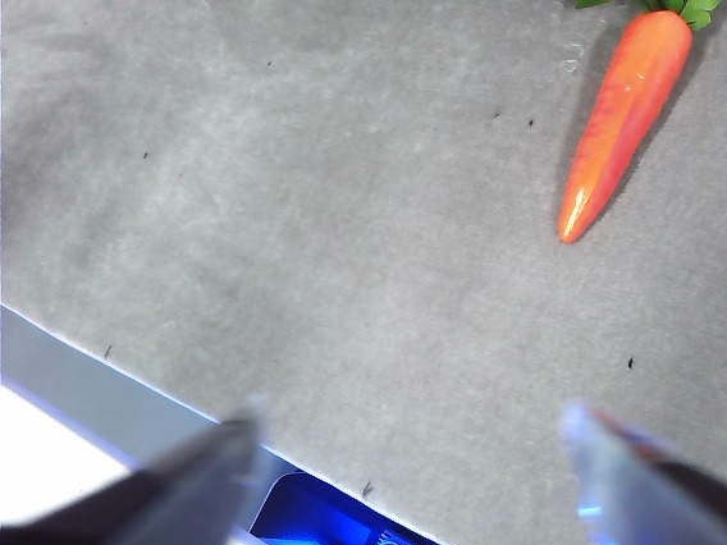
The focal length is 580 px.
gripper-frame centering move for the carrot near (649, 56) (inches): right: 5.1 and up: 3.3
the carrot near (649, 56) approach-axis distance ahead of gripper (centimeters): 23.5
